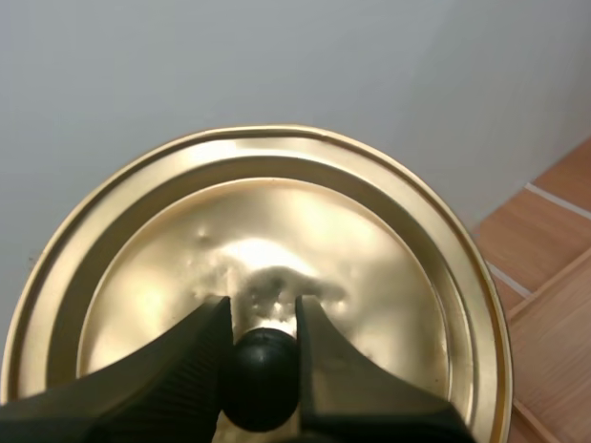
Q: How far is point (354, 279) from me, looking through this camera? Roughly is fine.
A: 14 cm or so.
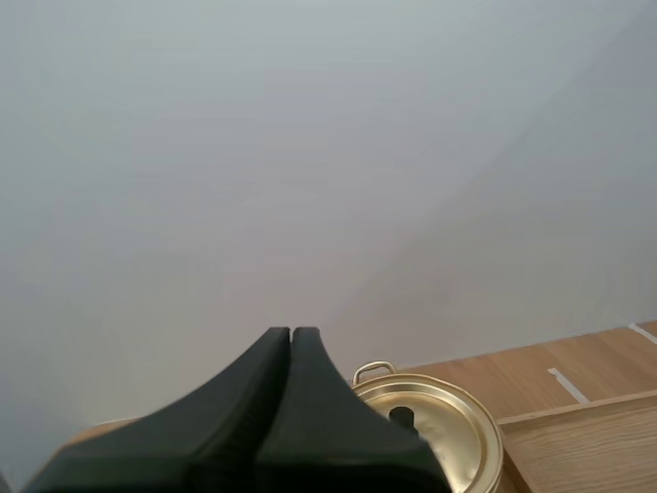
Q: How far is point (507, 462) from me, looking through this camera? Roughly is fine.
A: 39 cm or so.
